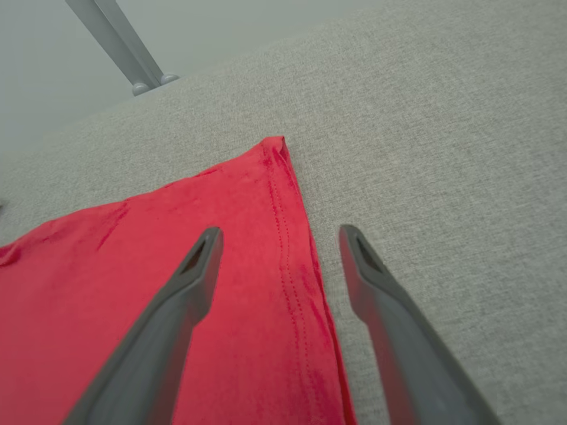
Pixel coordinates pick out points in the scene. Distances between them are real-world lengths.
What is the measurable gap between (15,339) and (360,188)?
0.761 ft

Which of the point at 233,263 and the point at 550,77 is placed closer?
the point at 233,263

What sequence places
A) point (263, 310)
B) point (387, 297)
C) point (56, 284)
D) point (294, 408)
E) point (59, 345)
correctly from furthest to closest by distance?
point (56, 284) > point (59, 345) > point (263, 310) > point (294, 408) > point (387, 297)

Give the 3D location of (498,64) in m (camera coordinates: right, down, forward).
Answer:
(0.147, -0.102, 0.200)

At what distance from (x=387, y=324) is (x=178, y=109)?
261mm

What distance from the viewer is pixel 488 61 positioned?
0.203m

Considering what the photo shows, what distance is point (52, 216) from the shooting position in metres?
0.224

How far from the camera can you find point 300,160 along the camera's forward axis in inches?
7.57

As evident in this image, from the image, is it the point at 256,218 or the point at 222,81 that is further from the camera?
the point at 222,81

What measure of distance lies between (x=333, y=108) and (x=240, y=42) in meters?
0.451

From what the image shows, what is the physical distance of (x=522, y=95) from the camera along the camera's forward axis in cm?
18.1

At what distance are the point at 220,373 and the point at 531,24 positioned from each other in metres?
0.316

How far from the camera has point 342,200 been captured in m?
0.169

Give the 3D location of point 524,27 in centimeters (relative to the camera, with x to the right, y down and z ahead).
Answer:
(18.1, -13.9, 21.6)

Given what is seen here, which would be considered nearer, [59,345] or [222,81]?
[59,345]

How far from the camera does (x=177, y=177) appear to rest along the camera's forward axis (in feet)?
0.692

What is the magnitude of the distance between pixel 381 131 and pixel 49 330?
0.241m

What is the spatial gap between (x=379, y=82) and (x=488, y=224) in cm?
12.7

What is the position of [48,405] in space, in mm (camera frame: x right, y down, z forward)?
(-125, 104, 144)

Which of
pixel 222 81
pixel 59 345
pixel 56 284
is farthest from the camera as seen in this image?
pixel 222 81

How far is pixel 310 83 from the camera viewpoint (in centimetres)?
23.4

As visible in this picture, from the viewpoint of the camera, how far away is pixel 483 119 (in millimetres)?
177

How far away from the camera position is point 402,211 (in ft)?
0.519
